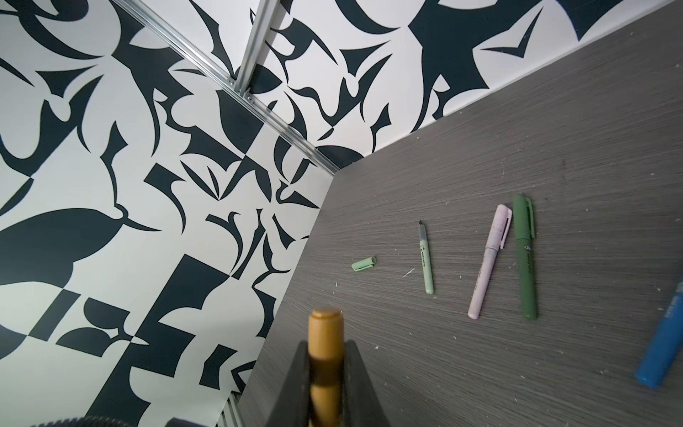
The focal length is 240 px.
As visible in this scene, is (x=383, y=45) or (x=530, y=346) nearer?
(x=530, y=346)

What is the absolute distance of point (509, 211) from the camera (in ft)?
0.973

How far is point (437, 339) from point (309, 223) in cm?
61.0

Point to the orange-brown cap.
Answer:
(326, 333)

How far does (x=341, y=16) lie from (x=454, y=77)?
251 mm

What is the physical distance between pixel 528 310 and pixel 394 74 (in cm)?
47.8

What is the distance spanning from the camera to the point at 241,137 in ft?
2.521

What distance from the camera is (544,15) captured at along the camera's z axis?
1.163 feet

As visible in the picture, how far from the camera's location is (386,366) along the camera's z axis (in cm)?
33.3

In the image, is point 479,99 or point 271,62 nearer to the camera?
point 479,99

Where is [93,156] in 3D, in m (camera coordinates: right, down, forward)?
(-0.565, -0.136, 0.581)

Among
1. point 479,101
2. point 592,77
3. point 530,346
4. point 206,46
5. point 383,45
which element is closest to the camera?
point 530,346

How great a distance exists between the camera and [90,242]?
561 millimetres

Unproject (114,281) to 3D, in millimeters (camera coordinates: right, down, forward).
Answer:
(-509, 148, 575)

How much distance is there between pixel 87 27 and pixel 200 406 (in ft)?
3.150

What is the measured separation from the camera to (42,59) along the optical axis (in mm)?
555

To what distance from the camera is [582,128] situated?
282mm

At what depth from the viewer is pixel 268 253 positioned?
0.773m
